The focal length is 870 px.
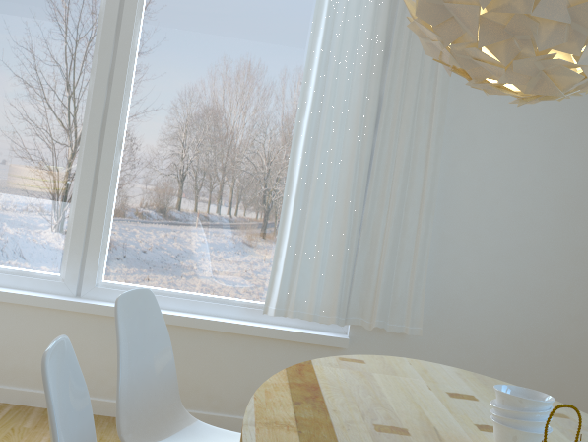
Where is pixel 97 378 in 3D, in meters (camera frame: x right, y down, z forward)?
(-0.97, 0.77, 4.36)

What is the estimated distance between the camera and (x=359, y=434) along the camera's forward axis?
7.19 feet

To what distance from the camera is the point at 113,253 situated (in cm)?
442

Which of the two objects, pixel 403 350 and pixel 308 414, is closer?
pixel 308 414

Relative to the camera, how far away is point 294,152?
4.32 m

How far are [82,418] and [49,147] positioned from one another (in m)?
2.51

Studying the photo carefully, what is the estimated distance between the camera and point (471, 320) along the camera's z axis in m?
4.45

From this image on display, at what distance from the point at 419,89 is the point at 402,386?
1950 millimetres

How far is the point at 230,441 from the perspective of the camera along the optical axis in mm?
2828

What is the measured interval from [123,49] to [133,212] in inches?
32.1

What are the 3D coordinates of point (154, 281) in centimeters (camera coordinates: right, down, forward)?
(-71, 30, 444)

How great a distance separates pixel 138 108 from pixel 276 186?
0.80 m

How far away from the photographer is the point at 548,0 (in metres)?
1.78

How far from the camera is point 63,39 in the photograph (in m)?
4.32

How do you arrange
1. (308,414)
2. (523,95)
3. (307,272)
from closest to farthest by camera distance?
(523,95), (308,414), (307,272)

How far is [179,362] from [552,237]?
1980mm

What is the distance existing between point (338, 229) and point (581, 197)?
4.18 ft

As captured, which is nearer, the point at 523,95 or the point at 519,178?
the point at 523,95

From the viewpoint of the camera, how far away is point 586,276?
14.7 ft

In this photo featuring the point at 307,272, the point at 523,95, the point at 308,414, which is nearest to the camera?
the point at 523,95

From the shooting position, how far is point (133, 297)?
2.75m

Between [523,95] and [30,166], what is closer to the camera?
[523,95]

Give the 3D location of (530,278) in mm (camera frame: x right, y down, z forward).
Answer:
(1202, 291, 4452)
